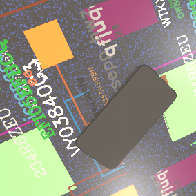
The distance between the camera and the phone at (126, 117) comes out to 323 millimetres.
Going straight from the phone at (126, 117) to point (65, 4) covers 162 millimetres.
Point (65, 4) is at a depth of 303 millimetres.
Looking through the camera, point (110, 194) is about 352 millimetres away.
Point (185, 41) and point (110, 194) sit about 254 millimetres from each other.
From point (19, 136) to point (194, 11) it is 290 millimetres.
